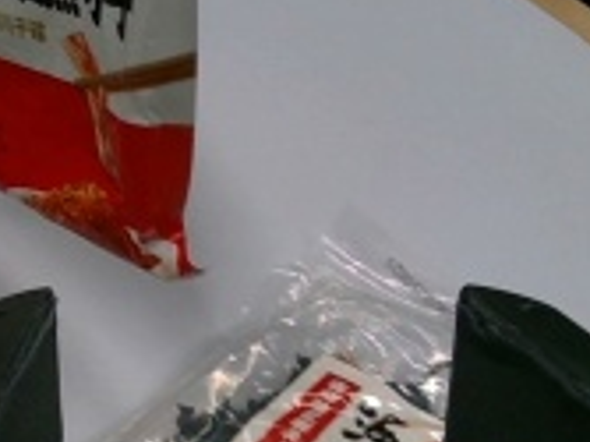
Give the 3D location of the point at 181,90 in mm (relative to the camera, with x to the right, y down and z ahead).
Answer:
(-30, -33, 200)

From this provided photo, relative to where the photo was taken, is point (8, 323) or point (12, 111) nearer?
point (8, 323)

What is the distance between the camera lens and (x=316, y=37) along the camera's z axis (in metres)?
0.485

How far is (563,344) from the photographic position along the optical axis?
0.086 meters

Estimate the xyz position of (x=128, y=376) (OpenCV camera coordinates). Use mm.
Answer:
(-60, 56, 269)

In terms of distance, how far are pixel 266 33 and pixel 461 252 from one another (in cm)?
20.0

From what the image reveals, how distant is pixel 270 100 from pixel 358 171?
70 millimetres

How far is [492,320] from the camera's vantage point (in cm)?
9.3

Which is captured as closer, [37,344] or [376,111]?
[37,344]

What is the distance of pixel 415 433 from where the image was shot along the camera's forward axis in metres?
0.248

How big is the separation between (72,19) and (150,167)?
0.152 ft

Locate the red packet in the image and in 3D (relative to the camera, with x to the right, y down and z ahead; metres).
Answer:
(51, 33), at (-0.070, -0.054, 0.219)

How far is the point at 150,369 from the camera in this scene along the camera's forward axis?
0.274m

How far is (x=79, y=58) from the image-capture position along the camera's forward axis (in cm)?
21.6

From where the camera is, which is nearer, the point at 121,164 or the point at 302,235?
the point at 121,164

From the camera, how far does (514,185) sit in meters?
0.399

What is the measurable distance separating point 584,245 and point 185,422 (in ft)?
0.721

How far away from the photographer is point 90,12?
20.7 cm
